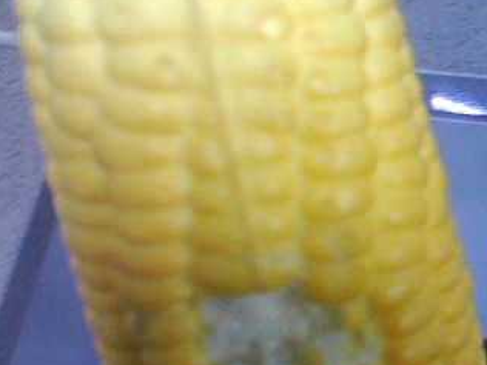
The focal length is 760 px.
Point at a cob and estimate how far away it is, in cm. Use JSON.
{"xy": [245, 168], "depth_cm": 7.9}
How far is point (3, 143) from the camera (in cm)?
47.3
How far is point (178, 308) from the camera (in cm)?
8.2
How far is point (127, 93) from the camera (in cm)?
7.6
